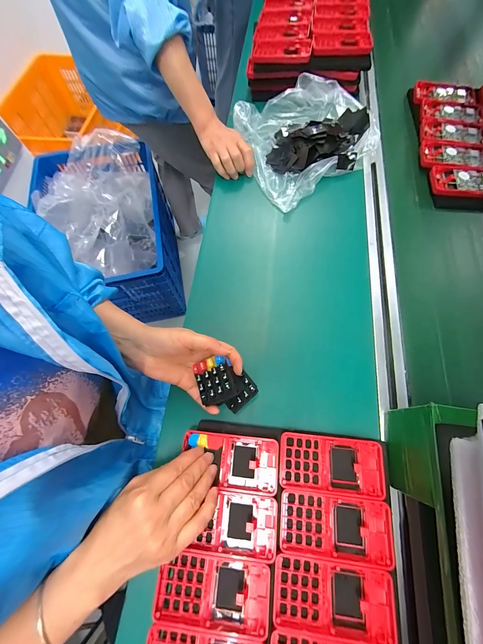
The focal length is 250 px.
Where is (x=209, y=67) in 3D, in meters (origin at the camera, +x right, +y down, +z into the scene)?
(-0.209, -1.683, 1.680)

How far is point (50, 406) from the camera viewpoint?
228 mm

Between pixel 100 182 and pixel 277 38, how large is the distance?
35.11 inches

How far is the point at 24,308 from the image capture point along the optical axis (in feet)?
0.62

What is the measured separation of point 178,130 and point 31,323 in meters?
0.82

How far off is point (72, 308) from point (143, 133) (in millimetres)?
790

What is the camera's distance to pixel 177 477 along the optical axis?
278 mm

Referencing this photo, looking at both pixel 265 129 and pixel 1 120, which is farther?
pixel 1 120

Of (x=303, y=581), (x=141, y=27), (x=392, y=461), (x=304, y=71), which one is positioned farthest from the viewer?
(x=304, y=71)

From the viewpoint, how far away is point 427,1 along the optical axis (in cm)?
115.6

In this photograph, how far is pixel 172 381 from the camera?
33.0cm

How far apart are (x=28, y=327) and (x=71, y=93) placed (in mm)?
2288

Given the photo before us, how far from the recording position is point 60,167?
1.13 meters

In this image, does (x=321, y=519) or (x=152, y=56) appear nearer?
(x=321, y=519)

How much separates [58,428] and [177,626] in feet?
0.80

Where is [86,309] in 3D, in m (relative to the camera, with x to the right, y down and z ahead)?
(-0.170, -0.014, 0.277)

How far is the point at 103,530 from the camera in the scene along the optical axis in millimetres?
255

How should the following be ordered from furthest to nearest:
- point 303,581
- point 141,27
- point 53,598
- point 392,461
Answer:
point 141,27 → point 392,461 → point 303,581 → point 53,598

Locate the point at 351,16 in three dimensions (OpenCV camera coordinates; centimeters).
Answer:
(26.9, -74.9, 62.1)

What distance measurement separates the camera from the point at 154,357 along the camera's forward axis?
12.59 inches

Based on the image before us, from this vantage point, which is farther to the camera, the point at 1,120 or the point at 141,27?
the point at 1,120

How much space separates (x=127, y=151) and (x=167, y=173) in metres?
0.20

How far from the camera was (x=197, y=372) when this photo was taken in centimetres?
32.9
